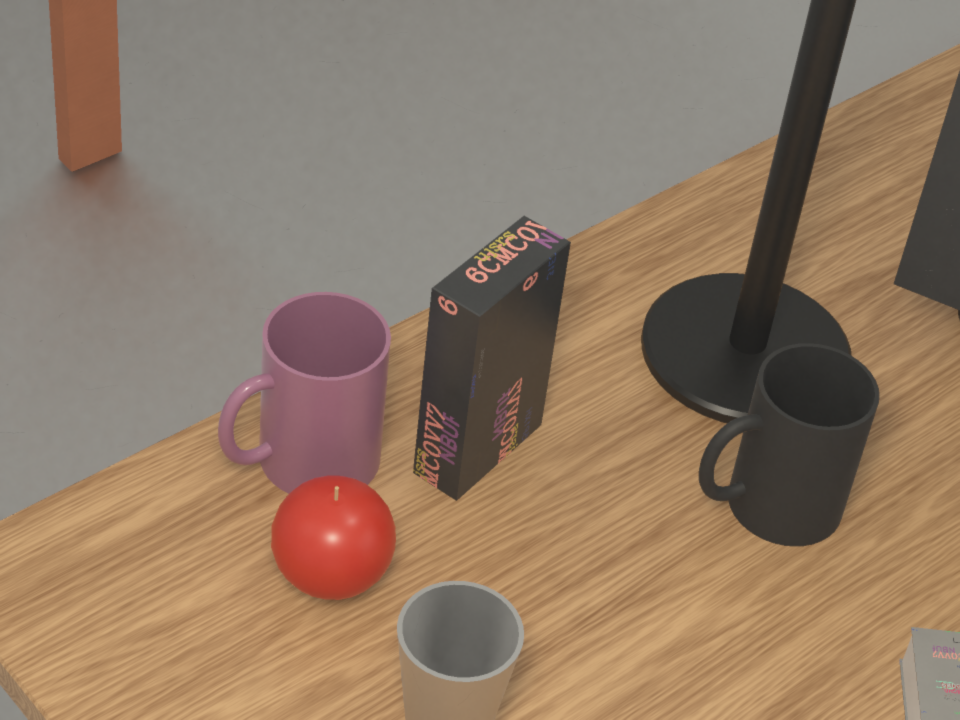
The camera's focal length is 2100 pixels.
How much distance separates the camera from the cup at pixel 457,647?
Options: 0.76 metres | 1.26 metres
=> 1.26 metres
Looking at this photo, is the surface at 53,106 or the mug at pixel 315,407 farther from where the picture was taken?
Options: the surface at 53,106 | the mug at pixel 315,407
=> the surface at 53,106
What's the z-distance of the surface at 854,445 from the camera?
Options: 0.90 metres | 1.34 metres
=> 1.34 metres
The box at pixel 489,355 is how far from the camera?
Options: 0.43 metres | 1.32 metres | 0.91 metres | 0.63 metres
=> 1.32 metres
